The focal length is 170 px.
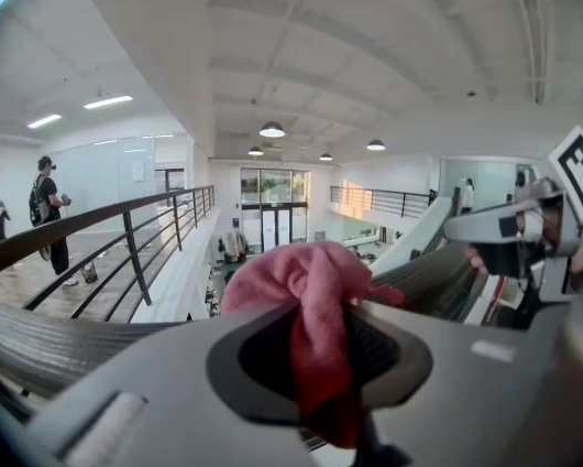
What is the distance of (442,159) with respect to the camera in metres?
4.05

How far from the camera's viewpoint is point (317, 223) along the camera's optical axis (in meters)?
8.96

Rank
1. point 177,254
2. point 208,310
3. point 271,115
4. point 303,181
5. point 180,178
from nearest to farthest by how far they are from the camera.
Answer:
1. point 177,254
2. point 208,310
3. point 271,115
4. point 180,178
5. point 303,181

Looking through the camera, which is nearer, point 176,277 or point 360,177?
point 176,277

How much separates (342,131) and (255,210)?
17.205ft

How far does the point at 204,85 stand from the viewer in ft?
8.03

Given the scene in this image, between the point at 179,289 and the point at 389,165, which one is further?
the point at 389,165

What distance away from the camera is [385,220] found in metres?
5.47

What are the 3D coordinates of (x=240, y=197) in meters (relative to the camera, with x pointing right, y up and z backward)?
(-2.285, 1.553, -7.127)

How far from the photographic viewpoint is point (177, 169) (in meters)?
6.05

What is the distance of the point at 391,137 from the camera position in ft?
14.28

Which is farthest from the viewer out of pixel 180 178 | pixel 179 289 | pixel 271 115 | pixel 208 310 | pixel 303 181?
pixel 303 181

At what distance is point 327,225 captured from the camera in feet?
30.17

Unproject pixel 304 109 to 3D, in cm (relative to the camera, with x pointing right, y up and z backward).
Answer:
(31.4, 380.3, -426.3)

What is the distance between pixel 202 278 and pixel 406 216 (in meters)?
6.14

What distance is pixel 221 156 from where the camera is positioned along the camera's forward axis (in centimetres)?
627.0

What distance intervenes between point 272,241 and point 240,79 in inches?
271.69

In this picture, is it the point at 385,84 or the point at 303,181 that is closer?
the point at 385,84

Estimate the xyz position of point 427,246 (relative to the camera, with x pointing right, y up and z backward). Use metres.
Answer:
(3.028, -0.360, -3.017)

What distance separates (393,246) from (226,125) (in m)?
6.46

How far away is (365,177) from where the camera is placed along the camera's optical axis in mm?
6168

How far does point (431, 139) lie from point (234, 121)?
20.900 feet

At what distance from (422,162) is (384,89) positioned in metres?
2.54
